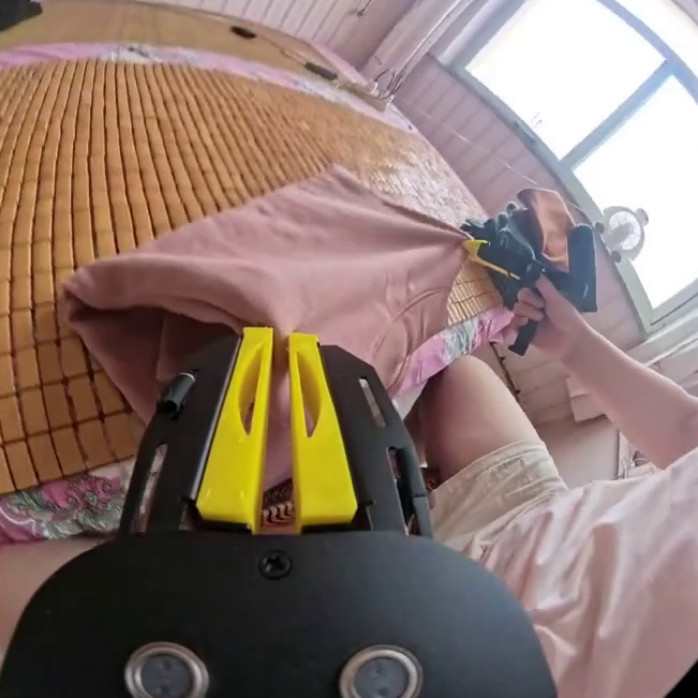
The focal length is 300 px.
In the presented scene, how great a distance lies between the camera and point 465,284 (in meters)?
0.68

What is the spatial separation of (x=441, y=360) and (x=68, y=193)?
0.58 metres

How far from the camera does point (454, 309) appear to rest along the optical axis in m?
0.59

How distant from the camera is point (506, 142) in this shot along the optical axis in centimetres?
136.8

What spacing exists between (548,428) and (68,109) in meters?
2.40

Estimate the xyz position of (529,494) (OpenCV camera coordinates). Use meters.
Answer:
(0.235, 0.183, 0.331)

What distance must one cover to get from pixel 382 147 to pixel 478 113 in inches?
46.10

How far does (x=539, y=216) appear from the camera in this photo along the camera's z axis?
0.71m

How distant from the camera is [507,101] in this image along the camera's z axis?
4.250 ft

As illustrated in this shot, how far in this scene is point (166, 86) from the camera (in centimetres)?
38.4

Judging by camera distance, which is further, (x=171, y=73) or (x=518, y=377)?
(x=518, y=377)

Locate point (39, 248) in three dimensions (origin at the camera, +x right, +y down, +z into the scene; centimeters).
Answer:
(-30.5, -9.9, 18.3)

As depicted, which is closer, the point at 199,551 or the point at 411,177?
the point at 199,551

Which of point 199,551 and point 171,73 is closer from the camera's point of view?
point 199,551

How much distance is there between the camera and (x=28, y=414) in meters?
0.15

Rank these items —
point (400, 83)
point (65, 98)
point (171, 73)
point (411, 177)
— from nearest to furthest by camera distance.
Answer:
1. point (65, 98)
2. point (171, 73)
3. point (411, 177)
4. point (400, 83)

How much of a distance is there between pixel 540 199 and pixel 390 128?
626 mm

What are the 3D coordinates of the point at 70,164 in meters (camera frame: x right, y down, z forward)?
(-0.342, -0.236, 0.224)

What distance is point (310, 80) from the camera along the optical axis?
796 mm

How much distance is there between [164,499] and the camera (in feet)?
0.18

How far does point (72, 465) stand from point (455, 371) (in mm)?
531

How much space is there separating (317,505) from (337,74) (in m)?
1.43

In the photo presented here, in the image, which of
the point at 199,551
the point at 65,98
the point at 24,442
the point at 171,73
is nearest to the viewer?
the point at 199,551
